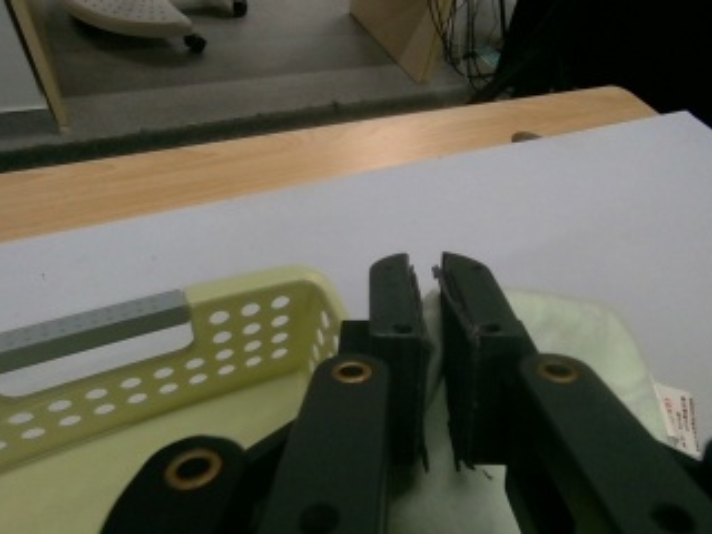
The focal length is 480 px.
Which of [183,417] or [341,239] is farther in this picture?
[341,239]

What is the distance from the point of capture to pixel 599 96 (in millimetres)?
635

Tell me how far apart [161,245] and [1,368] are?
0.153 m

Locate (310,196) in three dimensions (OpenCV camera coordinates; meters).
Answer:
(-0.037, -0.057, 0.393)

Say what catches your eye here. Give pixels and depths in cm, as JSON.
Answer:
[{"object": "cloth", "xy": [584, 334], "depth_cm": 12.7}]

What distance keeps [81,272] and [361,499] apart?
1.050 feet

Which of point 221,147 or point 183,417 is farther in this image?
point 221,147

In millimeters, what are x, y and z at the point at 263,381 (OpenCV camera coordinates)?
(-54, 67, 285)

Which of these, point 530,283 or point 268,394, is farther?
point 530,283

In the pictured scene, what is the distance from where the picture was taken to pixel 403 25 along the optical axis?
1712mm

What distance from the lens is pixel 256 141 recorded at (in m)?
0.459

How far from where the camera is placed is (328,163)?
45.6 centimetres

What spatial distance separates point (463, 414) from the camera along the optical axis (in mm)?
82

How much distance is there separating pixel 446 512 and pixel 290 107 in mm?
1539

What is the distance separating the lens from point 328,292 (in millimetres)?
234

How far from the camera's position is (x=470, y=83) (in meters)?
1.784

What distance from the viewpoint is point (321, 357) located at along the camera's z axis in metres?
0.256

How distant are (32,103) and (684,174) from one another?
1.377 meters
